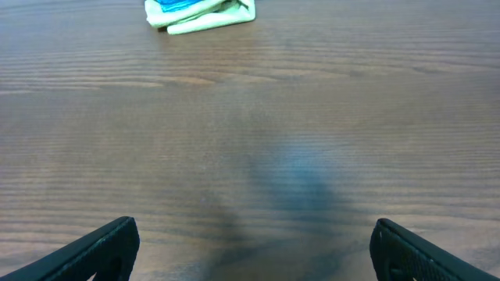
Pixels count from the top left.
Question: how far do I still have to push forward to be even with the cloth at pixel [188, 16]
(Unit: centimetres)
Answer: Approximately 31.9 centimetres

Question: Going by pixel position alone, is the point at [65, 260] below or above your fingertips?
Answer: Below

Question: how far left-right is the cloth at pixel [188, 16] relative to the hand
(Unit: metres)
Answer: Left by 0.087 metres

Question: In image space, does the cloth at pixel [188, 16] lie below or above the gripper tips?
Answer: Above

